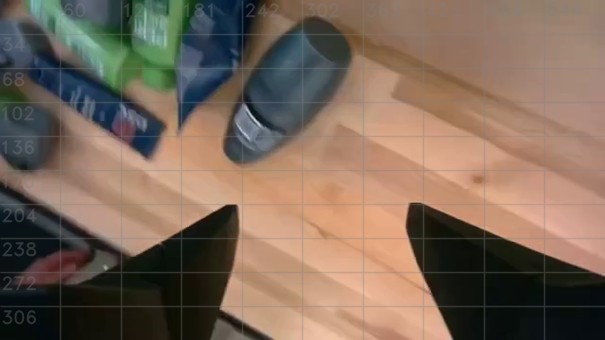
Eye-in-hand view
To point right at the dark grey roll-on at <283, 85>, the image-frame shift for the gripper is up.
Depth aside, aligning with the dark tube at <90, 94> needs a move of 17.3 centimeters left and 2.6 centimeters up.
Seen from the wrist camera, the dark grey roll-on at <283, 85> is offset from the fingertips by 1.9 centimeters left.
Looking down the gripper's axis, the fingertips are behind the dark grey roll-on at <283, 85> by 6.6 centimeters.
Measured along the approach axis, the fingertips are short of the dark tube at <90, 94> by 14.5 centimeters.
